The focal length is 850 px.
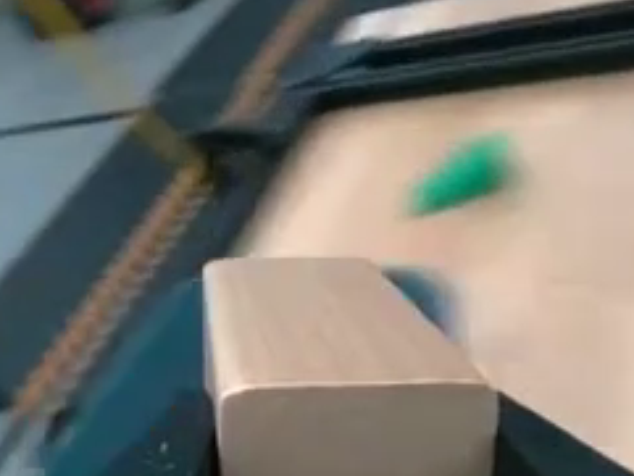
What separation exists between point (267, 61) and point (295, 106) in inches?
95.29

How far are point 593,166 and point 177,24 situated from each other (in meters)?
3.40

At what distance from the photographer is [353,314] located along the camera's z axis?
112 millimetres

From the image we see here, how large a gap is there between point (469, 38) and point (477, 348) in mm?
326

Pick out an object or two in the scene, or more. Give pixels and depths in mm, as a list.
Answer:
- plain tan block (345, 440): 88 mm

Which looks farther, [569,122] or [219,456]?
[569,122]

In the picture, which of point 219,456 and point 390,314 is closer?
point 219,456

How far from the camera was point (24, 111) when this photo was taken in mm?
3487

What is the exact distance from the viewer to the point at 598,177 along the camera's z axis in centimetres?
51.1

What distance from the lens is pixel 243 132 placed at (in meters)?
0.64

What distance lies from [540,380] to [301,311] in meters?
0.31

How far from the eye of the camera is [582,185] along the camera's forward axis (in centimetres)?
50.9

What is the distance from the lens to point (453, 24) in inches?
28.31

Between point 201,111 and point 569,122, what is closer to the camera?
point 569,122

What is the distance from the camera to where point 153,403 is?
15.32 inches

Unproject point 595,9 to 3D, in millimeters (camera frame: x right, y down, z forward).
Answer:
(199, -163, 637)

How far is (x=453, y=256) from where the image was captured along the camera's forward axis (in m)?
0.50

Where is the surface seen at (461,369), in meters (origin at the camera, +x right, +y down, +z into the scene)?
(0.016, 0.014, 0.094)
